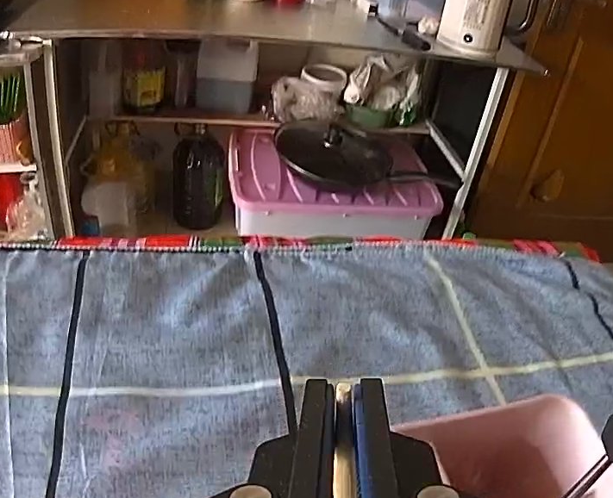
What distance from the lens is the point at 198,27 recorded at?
3.285ft

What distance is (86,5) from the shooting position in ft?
3.501

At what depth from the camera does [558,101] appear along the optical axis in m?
1.316

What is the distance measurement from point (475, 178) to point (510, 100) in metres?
0.256

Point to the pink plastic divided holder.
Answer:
(514, 444)

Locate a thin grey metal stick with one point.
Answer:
(570,495)

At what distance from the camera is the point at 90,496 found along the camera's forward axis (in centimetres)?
28.8

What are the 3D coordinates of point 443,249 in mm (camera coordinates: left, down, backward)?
(-139, 0, -526)

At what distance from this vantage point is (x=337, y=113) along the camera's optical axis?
1.431m

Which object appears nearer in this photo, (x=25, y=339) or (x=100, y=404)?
(x=100, y=404)

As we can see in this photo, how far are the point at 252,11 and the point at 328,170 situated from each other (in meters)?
0.426

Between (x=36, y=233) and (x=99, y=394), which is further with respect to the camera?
(x=36, y=233)

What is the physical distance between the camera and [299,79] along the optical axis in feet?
4.728

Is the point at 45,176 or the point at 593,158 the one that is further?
the point at 593,158

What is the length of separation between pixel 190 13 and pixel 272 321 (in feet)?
3.000

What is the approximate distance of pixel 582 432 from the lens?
218mm

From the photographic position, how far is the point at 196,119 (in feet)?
4.605

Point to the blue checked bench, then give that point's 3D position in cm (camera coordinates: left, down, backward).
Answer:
[51, 344], at (20.1, 7.3, -37.8)

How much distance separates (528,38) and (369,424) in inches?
53.61

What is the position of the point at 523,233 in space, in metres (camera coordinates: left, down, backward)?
(-0.703, -0.053, -1.623)
